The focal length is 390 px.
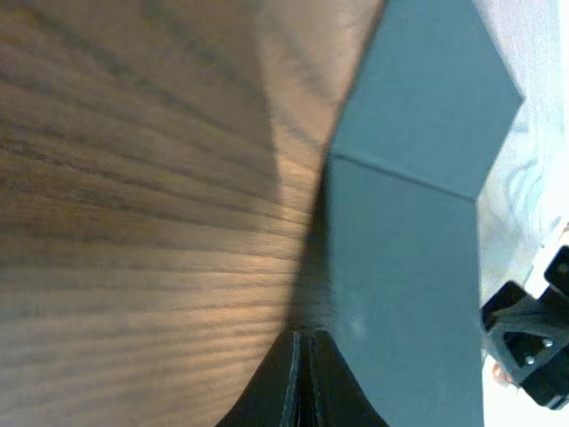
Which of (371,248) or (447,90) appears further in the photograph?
(447,90)

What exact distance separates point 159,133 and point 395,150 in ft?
0.347

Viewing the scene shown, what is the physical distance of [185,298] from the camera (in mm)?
110

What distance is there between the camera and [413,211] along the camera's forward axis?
0.183 meters

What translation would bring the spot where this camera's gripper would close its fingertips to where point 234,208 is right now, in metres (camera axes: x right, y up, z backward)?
(-0.017, 0.035, -0.015)

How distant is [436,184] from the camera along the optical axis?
0.205m

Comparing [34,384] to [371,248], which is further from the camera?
[371,248]

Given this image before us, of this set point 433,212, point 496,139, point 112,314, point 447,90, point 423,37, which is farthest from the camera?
point 496,139

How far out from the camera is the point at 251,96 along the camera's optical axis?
0.099 m

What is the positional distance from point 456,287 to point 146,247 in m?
0.192

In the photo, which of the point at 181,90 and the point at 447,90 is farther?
the point at 447,90

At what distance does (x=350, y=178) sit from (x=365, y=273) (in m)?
0.037

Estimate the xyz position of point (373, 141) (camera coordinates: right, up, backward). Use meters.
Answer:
(0.034, 0.027, -0.146)

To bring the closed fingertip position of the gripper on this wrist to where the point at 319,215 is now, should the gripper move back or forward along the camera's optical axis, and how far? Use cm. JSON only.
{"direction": "forward", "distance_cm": 4.7}

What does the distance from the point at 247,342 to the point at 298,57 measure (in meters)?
0.099

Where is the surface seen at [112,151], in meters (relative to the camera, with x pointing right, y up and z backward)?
(-0.035, 0.013, -0.079)

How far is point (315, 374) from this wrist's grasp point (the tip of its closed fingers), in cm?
2.5

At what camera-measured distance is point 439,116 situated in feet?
0.583

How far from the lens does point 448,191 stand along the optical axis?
0.731 ft

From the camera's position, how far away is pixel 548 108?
1.178 feet

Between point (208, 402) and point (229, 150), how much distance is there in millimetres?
94

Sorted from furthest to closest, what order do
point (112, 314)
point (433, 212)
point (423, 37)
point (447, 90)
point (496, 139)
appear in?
1. point (496, 139)
2. point (433, 212)
3. point (447, 90)
4. point (423, 37)
5. point (112, 314)

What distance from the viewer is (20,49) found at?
0.204 feet

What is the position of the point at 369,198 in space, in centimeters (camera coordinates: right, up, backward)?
(3.4, 0.6, -15.3)

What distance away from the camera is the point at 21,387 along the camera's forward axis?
0.280 feet

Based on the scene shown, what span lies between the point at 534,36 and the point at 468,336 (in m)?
0.196

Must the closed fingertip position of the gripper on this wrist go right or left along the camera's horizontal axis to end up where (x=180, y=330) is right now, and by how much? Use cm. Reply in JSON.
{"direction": "left", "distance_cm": 3.4}
